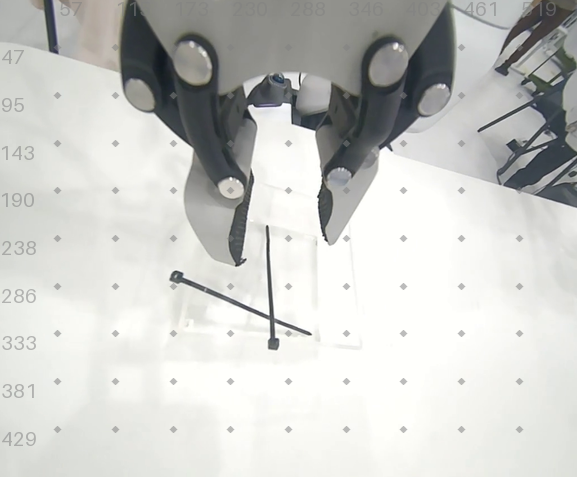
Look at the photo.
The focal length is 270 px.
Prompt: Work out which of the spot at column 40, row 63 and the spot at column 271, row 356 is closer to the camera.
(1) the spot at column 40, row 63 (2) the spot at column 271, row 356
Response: (2)

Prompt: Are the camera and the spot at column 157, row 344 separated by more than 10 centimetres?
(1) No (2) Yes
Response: (2)

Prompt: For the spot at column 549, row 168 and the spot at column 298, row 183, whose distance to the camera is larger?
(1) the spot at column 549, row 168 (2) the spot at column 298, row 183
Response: (1)

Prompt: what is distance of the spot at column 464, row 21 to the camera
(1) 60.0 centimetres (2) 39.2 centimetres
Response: (2)

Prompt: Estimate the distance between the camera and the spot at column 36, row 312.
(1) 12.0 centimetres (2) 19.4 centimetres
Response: (1)

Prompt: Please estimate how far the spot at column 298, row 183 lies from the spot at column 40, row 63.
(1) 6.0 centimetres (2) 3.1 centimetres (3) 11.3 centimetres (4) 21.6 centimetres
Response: (4)

